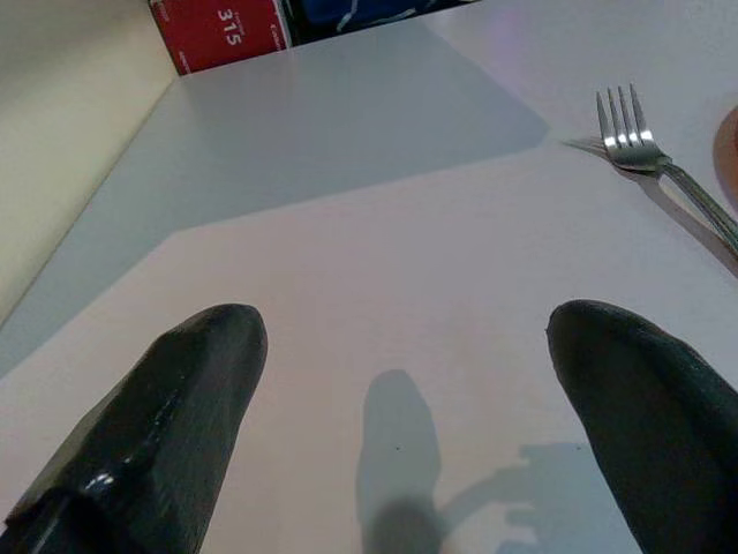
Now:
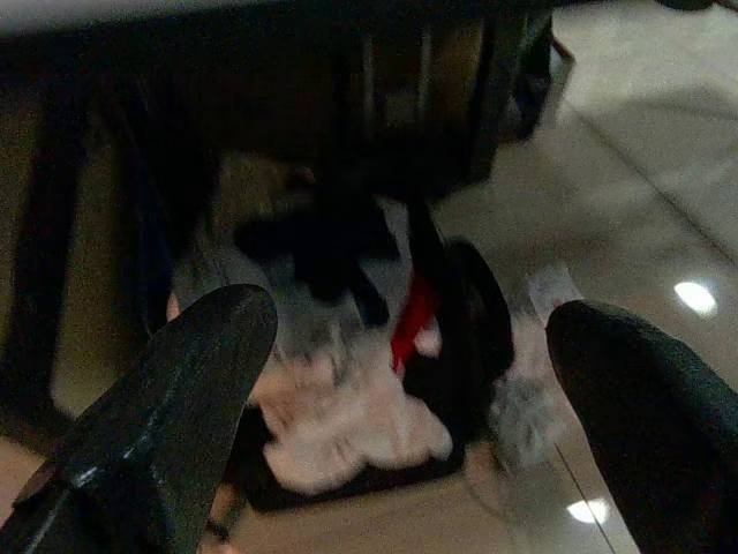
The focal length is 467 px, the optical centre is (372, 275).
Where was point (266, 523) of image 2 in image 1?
out of view
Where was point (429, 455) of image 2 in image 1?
out of view
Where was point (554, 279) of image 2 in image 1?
out of view
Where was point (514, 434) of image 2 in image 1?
out of view
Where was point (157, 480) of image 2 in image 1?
on the gripper
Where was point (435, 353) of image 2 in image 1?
out of view
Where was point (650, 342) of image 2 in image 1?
on the gripper
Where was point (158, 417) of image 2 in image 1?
on the gripper
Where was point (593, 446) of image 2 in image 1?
on the gripper
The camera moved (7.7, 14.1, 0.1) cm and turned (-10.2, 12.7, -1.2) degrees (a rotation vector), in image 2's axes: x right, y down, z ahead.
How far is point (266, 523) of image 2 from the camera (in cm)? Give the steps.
Same point in image 1: out of view, so can't triangulate
Estimated depth ≈ 67.9 cm
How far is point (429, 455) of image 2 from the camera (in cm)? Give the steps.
Same point in image 1: out of view, so can't triangulate
Estimated depth ≈ 52.6 cm
